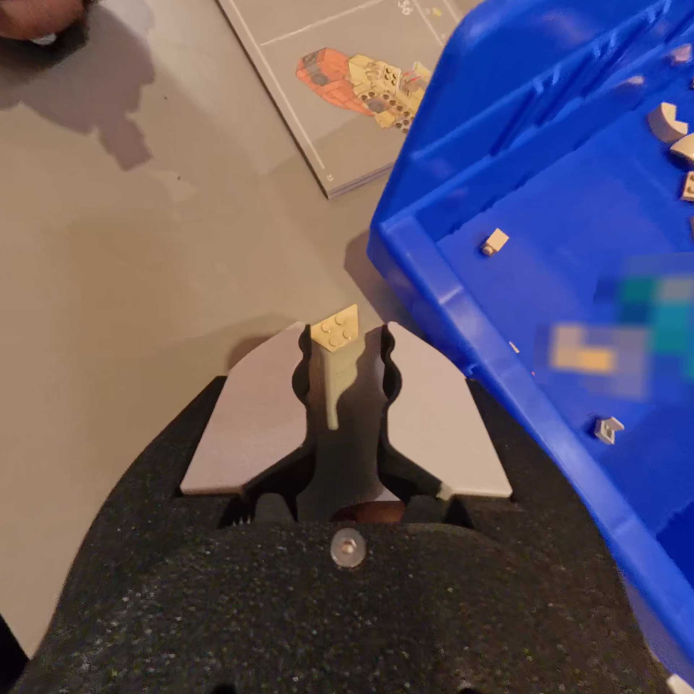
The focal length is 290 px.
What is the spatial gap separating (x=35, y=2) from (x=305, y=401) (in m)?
0.22

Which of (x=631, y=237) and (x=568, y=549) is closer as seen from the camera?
(x=568, y=549)

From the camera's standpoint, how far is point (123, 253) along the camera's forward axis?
0.15 metres

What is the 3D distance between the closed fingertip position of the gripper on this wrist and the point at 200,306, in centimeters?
7.7

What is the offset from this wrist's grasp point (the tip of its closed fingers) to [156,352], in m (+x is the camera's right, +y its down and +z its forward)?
(-0.095, 0.012, 0.002)

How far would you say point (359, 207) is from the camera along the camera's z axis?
0.527 ft

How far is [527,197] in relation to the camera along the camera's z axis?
0.536ft

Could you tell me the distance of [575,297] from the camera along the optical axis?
158 millimetres

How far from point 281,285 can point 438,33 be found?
0.18 m

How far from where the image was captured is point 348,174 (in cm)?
15.9

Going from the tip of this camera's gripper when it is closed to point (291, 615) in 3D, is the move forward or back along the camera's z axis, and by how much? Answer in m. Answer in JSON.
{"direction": "back", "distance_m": 0.102}

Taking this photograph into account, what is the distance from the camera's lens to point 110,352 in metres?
0.14

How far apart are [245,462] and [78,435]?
128 millimetres

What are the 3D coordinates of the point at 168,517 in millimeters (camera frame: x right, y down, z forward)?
(-35, 33, 57)

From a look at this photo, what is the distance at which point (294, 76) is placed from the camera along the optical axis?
0.16 metres

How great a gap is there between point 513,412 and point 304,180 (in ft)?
0.50

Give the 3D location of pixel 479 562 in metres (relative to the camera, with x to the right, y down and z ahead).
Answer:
(0.022, 0.036, 0.048)

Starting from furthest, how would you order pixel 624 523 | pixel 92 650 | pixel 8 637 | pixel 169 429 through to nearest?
pixel 8 637 > pixel 624 523 > pixel 169 429 > pixel 92 650

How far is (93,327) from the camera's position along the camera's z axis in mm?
145

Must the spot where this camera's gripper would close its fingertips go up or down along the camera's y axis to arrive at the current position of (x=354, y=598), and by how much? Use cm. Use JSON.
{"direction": "down", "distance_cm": 4.8}

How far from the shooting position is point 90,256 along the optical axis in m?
0.15

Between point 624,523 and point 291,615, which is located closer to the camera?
point 291,615

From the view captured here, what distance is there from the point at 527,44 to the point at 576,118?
0.09 meters

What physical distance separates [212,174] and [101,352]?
0.11m

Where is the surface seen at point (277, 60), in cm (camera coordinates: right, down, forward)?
(-3.9, -16.2, 16.4)

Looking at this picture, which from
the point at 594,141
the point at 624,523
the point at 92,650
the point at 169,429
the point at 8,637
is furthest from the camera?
the point at 594,141

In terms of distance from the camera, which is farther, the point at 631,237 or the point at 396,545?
the point at 631,237
